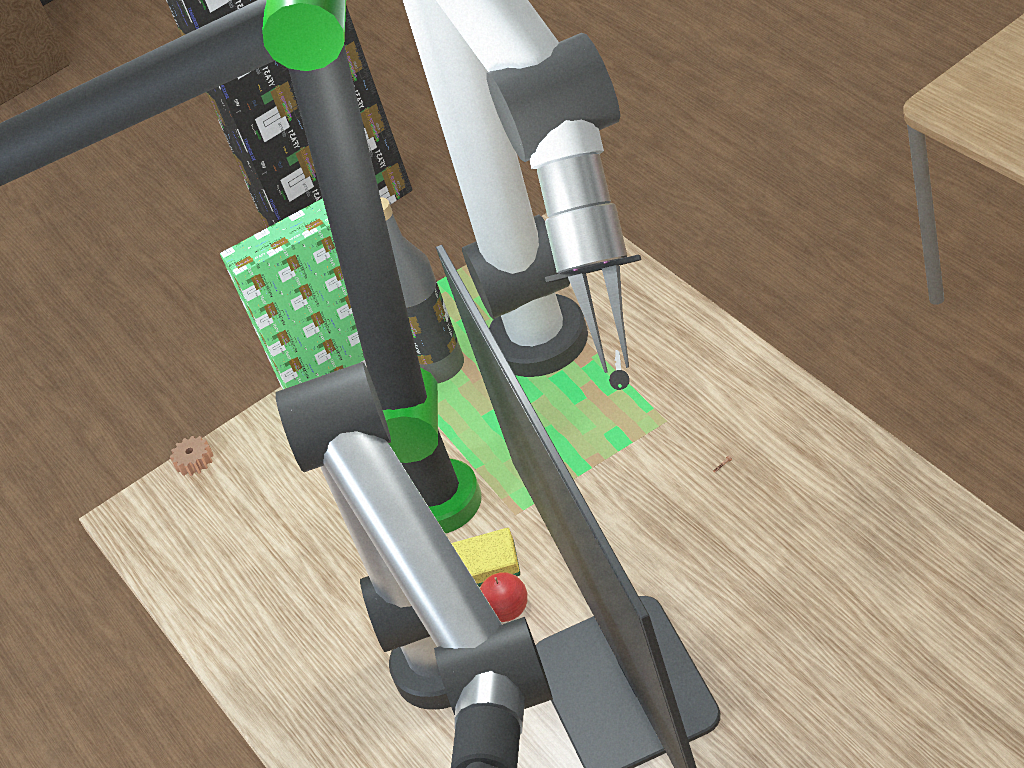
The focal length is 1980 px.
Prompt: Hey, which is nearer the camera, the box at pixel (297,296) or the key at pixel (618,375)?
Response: key

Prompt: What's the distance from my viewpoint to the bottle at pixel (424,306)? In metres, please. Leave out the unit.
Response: 2.67

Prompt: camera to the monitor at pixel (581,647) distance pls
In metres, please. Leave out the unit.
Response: 2.38

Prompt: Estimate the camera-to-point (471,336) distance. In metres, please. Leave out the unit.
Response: 2.25

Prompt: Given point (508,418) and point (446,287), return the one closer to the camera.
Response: point (508,418)

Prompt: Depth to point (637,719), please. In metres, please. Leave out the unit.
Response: 2.29

